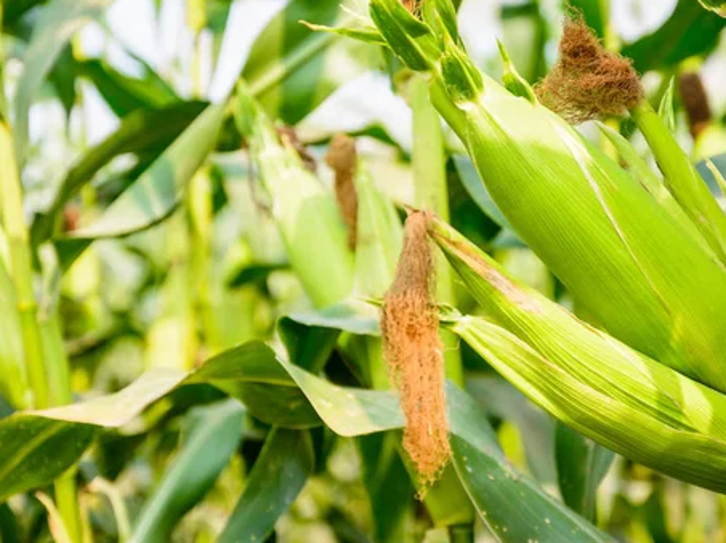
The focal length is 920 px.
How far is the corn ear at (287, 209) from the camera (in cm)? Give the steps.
Edges: (240, 85), (346, 299)
Actual size ≈ 25.6 cm
Size in pixels = √((346 - 240)² + (299 - 85)²) = 239 px
Depth = focal length · actual size / size in pixels = 920 · 25.6 / 239 = 98.5 cm
